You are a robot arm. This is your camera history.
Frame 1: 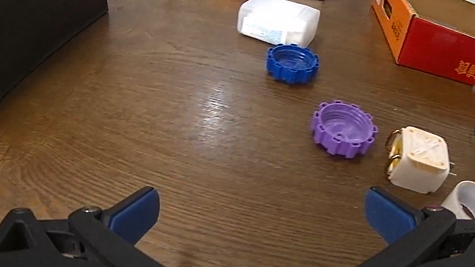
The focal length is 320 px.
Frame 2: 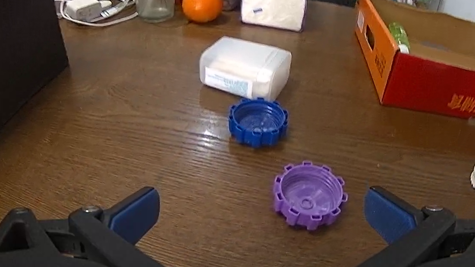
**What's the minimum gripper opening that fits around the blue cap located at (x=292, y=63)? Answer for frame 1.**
5.4 cm

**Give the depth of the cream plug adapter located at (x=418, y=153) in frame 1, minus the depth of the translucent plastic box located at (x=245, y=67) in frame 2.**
-10.0 cm

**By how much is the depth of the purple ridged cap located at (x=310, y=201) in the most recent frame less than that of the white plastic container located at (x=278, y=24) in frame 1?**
12.6 cm

